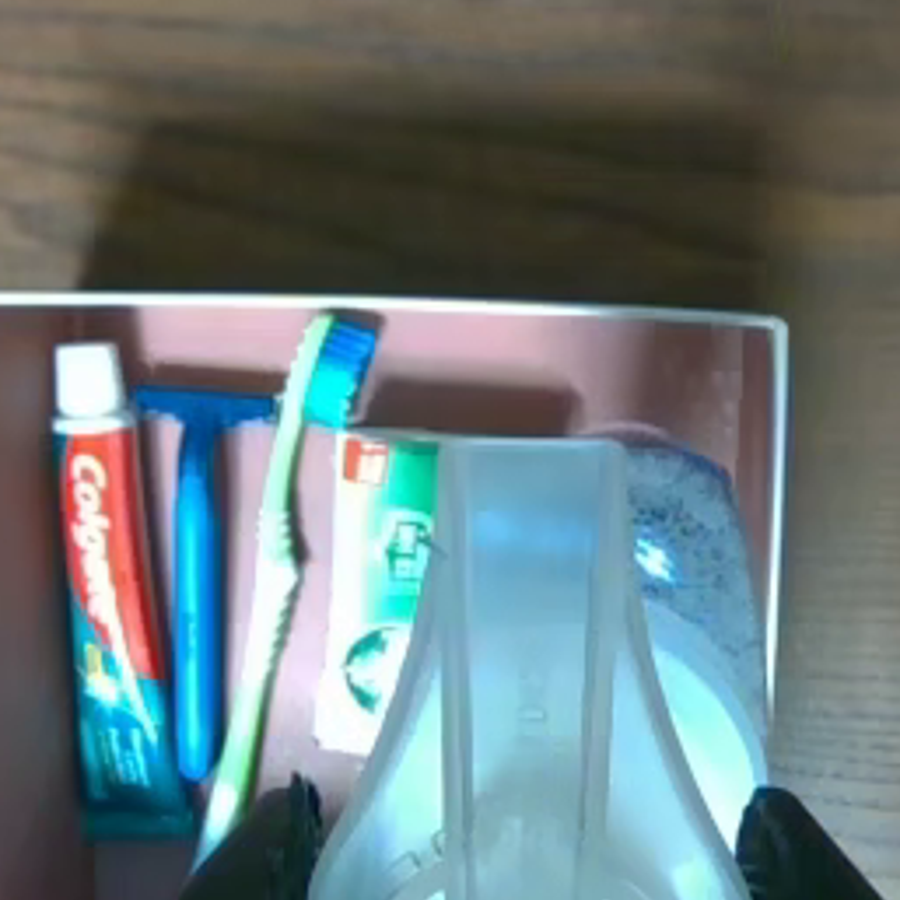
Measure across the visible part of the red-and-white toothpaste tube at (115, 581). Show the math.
Real size ≈ 14.3 cm
Endpoints: (92, 345), (141, 833)
Size in pixels = √((141 − 92)² + (833 − 345)²) = 490 px
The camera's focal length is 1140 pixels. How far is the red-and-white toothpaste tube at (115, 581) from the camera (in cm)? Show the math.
Depth = focal length × real size ÷ size in pixels = 1140 × 14.3 ÷ 490 = 33.3 cm
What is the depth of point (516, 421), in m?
0.31
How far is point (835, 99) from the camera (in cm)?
29.1
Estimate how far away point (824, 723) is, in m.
0.32
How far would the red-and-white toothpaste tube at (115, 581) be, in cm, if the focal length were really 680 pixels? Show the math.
Depth = focal length × real size ÷ size in pixels = 680 × 14.3 ÷ 490 = 19.8 cm
